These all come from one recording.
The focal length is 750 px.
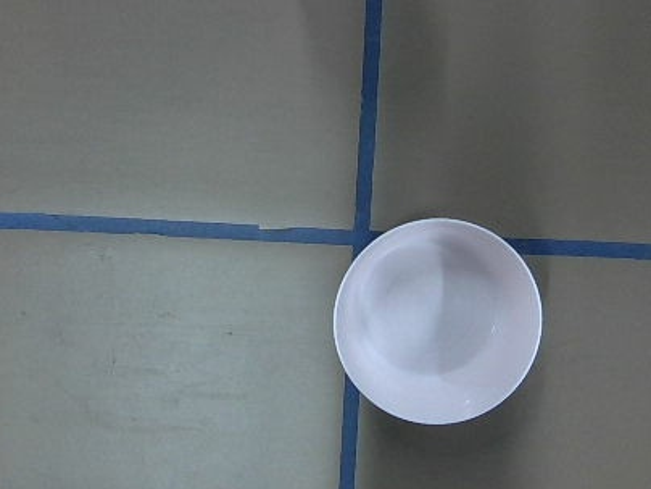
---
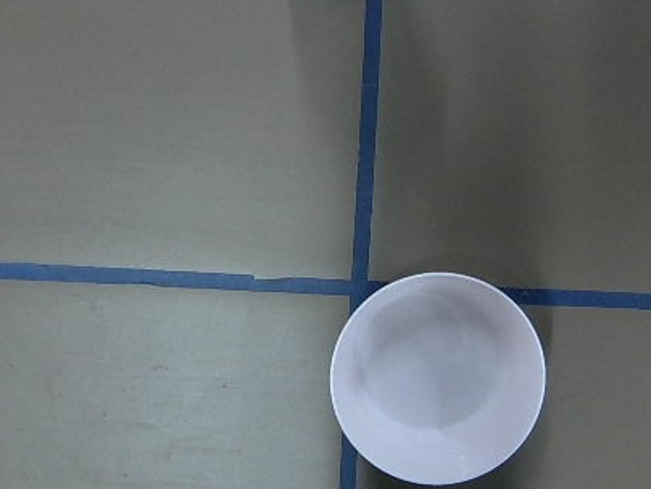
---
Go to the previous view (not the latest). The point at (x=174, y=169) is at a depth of 46.1 centimeters.
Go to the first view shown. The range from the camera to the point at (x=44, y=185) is 46.4 centimeters.
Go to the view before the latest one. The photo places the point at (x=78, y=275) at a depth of 46.9 centimeters.
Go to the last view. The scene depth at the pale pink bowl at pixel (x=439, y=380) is 45.2 centimeters.
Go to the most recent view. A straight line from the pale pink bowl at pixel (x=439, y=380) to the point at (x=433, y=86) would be 17.6 centimeters long.
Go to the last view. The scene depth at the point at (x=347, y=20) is 43.8 centimeters.
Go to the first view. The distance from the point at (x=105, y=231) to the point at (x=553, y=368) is 29.3 centimeters.
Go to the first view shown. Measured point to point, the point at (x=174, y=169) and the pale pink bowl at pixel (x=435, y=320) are 18.6 centimeters apart.
